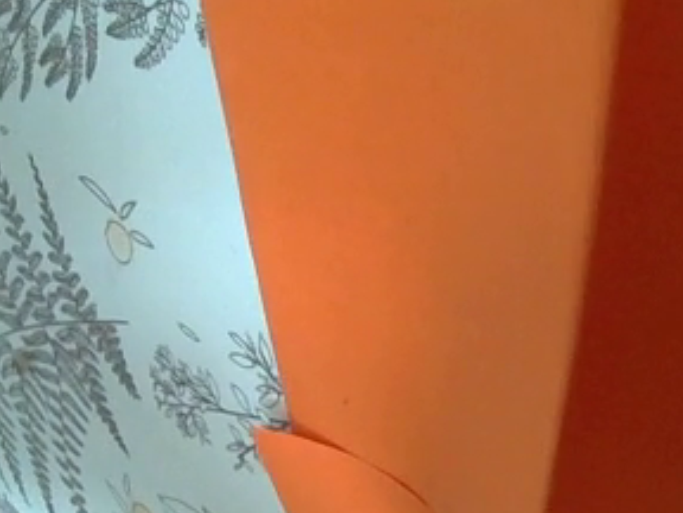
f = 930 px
Q1. How far into the scene is pixel (209, 96), counting from the camera in mm? Return JSON.
A1. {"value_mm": 128}

Q2. nearer the camera? pixel (155, 402) or pixel (397, 124)
Return JSON.
A2. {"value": "pixel (397, 124)"}

Q3. What's the distance from my viewpoint to pixel (375, 195) in mm? Return JSON.
A3. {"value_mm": 105}

Q4. Which one is deeper in the image, pixel (126, 186) or pixel (304, 24)? Return JSON.
A4. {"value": "pixel (126, 186)"}

